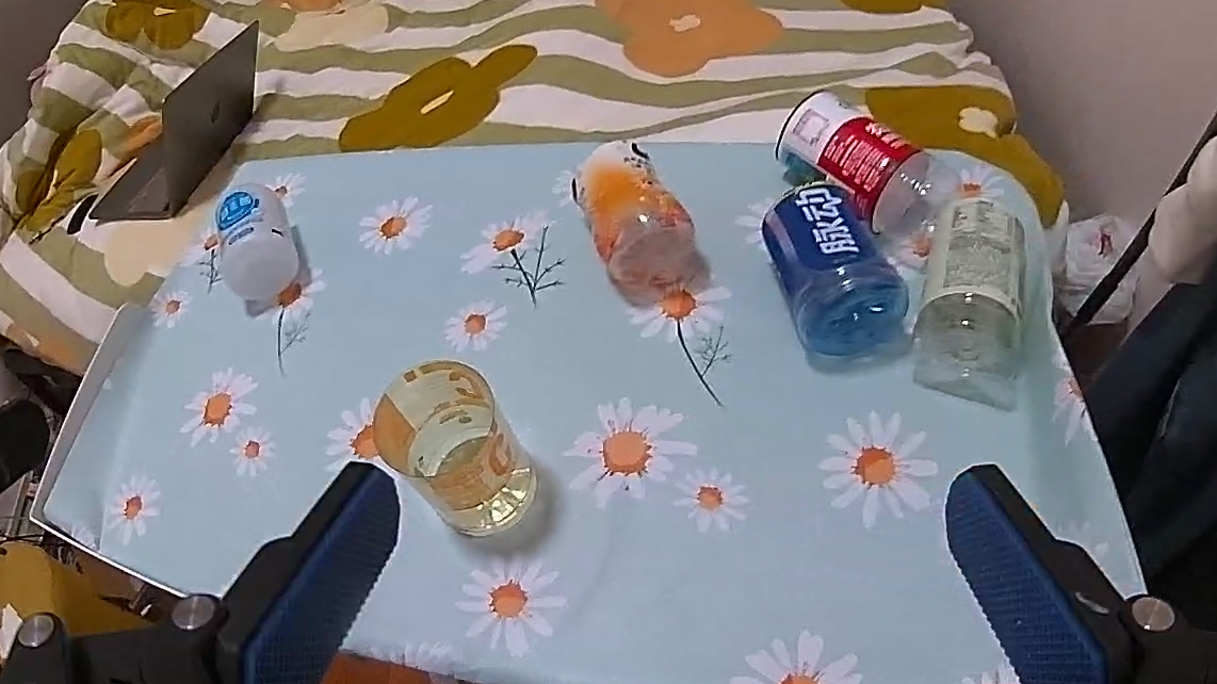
Q1. With the gripper opened to 10 centimeters, will the blue bottle at x=845, y=293 fit between the fingers? (yes/no)
A1. Yes

Q2. Can u tell how long the blue bottle at x=845, y=293 is
In centimetres, please.
A2. 10.6 centimeters

Q3. Estimate the camera's range to the cup at x=442, y=433. In centimetres, please.
A3. 27.7 centimeters

Q4. Give an estimate of the distance between the cup at x=442, y=433 and the white bottle at x=259, y=249. In centimetres, please.
A4. 24.1 centimeters

Q5. Report the depth value at the white bottle at x=259, y=249. In centimetres, please.
A5. 39.8 centimeters

